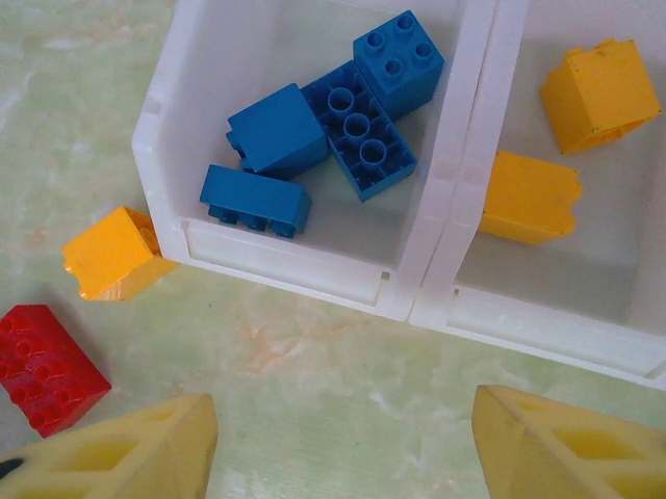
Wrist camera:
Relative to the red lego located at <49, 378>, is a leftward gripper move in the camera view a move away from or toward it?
toward

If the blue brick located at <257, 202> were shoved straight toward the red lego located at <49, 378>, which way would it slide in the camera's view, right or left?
left

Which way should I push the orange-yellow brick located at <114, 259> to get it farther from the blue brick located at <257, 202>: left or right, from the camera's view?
left

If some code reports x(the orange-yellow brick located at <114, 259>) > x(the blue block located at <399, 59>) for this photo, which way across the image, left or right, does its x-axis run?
left

